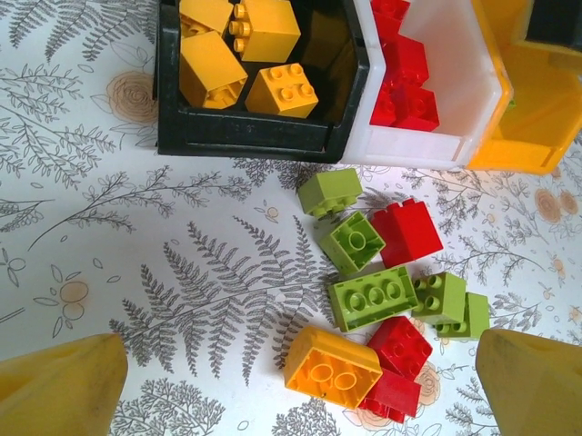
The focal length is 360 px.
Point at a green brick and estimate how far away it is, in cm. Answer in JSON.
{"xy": [370, 299], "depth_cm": 24.1}
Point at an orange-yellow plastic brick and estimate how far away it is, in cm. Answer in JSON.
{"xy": [332, 368], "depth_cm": 20.4}
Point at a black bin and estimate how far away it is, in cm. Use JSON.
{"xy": [330, 49], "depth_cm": 23.8}
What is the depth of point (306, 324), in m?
0.231
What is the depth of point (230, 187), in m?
0.240
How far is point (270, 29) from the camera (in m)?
0.251
